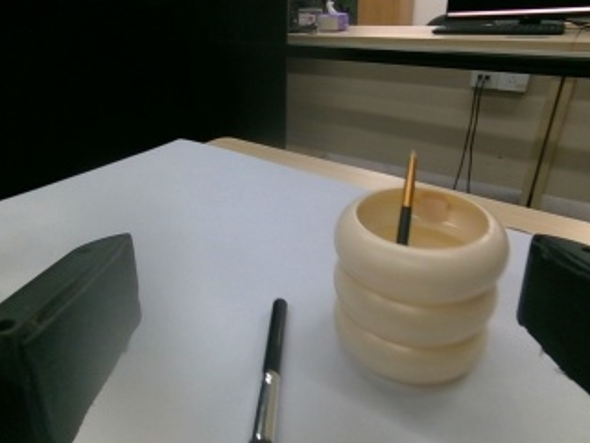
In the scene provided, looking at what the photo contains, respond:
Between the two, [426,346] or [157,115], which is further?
[157,115]

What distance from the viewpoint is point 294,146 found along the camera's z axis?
193.1 cm

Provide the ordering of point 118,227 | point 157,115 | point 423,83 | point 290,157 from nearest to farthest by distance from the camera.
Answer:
point 118,227
point 290,157
point 157,115
point 423,83

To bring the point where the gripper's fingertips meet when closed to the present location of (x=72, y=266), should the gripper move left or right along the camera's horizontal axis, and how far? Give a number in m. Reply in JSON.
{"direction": "left", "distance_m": 0.049}

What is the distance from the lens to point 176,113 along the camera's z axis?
1.285 metres

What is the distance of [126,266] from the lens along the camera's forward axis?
8.3 cm

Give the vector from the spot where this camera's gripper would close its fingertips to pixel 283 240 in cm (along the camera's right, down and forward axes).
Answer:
(-2.0, 1.3, 29.6)

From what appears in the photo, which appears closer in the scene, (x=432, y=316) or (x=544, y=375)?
(x=432, y=316)

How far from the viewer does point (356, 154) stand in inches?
68.95

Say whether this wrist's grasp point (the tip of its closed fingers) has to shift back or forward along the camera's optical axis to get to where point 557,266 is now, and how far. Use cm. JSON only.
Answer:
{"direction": "back", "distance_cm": 4.0}

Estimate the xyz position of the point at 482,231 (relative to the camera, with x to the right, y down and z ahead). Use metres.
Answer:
(0.113, 0.006, 0.241)

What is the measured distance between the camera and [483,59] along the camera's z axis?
1.010m

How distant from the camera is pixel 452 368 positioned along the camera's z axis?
0.243 m

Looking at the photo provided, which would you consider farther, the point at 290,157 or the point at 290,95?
the point at 290,95

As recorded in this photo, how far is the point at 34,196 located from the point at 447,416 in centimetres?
53.5

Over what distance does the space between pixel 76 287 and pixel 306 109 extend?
1.820m

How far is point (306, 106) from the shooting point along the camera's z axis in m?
1.803

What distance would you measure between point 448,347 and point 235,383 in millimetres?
135

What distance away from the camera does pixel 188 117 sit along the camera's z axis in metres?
1.343

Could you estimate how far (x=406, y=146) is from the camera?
1.601 m

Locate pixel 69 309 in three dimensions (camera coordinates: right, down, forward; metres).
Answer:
(-0.037, 0.014, 0.065)

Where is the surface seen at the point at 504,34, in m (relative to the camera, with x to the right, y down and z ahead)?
(0.709, -0.636, 1.352)

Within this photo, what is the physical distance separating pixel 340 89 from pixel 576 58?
90.7 cm

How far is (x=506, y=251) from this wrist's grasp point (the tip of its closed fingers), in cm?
15.8

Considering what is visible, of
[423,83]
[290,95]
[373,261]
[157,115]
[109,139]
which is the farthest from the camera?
[290,95]

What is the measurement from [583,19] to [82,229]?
1.813 meters

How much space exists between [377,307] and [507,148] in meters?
1.393
